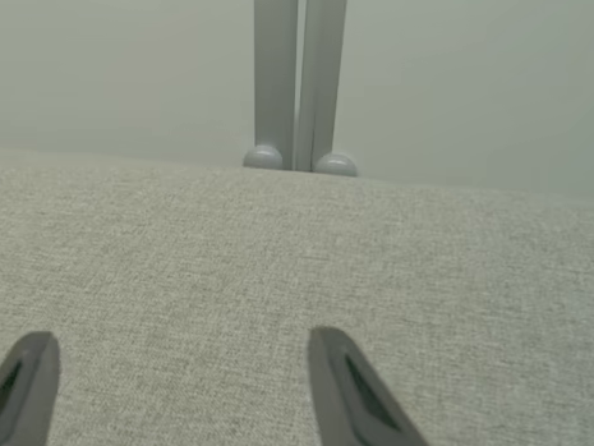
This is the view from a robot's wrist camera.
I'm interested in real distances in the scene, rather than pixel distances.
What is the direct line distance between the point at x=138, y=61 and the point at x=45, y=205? 375 mm
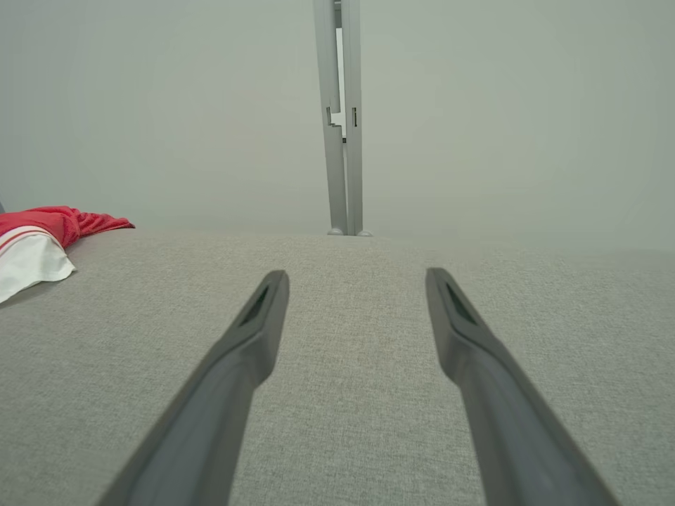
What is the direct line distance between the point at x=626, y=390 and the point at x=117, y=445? 342 mm
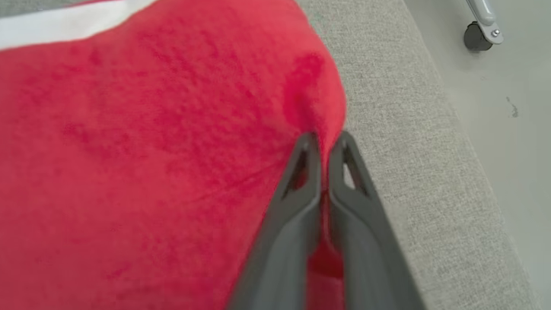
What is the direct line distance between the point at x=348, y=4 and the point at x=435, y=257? 175 mm
